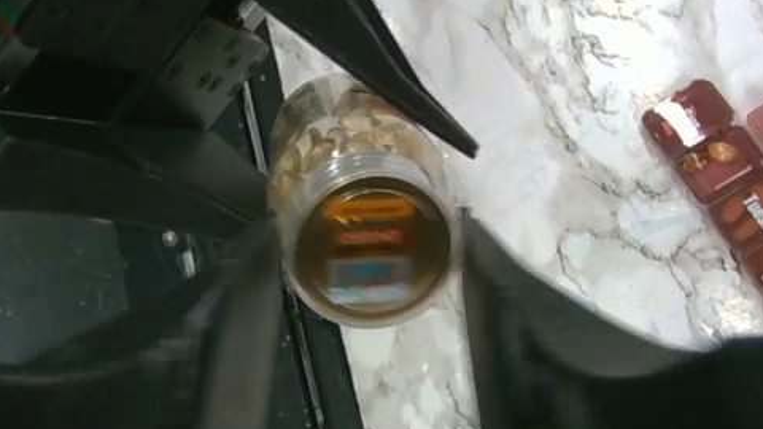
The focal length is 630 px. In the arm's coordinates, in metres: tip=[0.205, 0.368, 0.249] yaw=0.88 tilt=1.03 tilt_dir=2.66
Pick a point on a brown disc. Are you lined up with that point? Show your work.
Brown disc: pixel (367, 235)
Spot straight below the gripper: (369, 230)
Error right in the image ≈ 0.003 m
Error up in the image ≈ -0.001 m
Image right, in the arm's axes = (cos(yaw), sin(yaw)) = (cos(0.88), sin(0.88)) = (0.637, 0.771)
Image up, in the arm's axes = (-sin(yaw), cos(yaw)) = (-0.771, 0.637)
Move = error right · image right + error up · image up = 0.003 · (0.637, 0.771) + (-0.001) · (-0.771, 0.637) = (0.003, 0.002) m
New position = tip + move = (0.205, 0.368) + (0.003, 0.002) = (0.208, 0.370) m
Distance to move = √(0.003² + 0.002²) = 0.004 m
Lined up (within 0.02 m)? 0.004 < 0.02, so yes
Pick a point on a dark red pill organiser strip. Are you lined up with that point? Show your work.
Dark red pill organiser strip: pixel (760, 216)
Spot straight below the gripper: (369, 230)
Error right in the image ≈ 0.125 m
Error up in the image ≈ 0.004 m
Image right, in the arm's axes = (cos(yaw), sin(yaw)) = (cos(0.88), sin(0.88)) = (0.637, 0.771)
Image up, in the arm's axes = (-sin(yaw), cos(yaw)) = (-0.771, 0.637)
Move = error right · image right + error up · image up = 0.125 · (0.637, 0.771) + 0.004 · (-0.771, 0.637) = (0.077, 0.099) m
New position = tip + move = (0.205, 0.368) + (0.077, 0.099) = (0.282, 0.467) m
Distance to move = √(0.077² + 0.099²) = 0.125 m
Lined up (within 0.02 m)? 0.125 ≥ 0.02, so no
